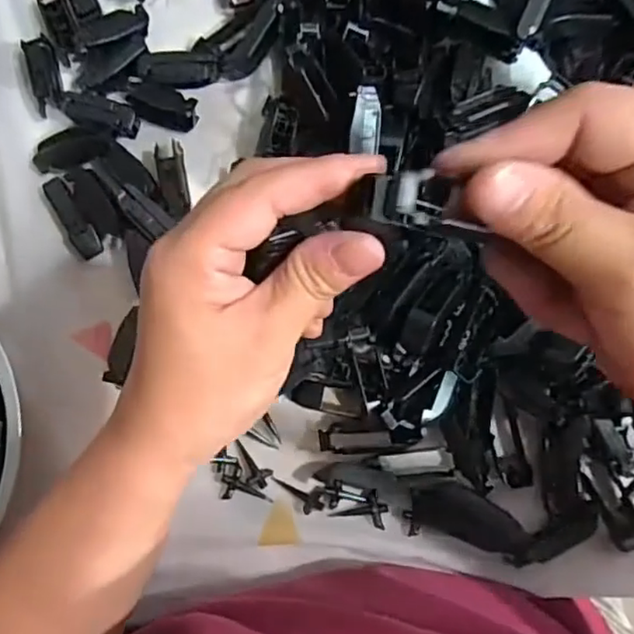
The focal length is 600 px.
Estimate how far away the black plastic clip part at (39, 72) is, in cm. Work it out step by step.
Edge pixels: (27, 40), (45, 118)
Physical size ≈ 5.1 cm
Size in pixels = √((45 - 27)² + (118 - 40)²) = 80 px
Depth = focal length · physical size / size in pixels = 600 · 5.1 / 80 = 38.2 cm
